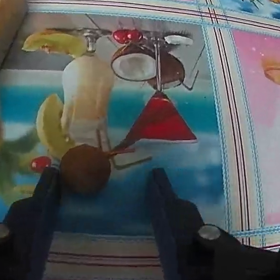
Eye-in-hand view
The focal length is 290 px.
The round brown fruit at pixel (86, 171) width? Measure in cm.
2.1

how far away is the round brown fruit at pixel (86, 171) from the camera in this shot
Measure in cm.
11.3

